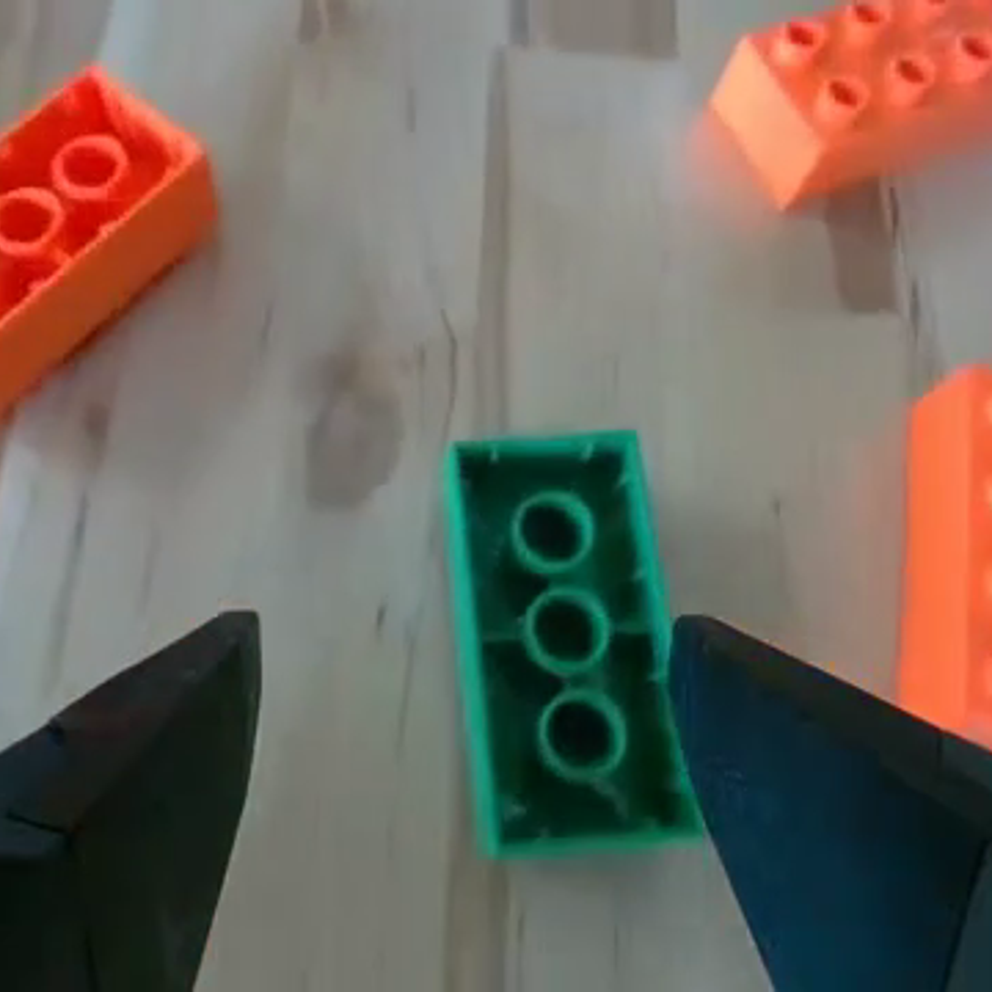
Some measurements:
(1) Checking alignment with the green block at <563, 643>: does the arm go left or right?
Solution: Right.
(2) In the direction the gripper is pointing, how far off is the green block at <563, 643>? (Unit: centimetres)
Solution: 3.3 cm.
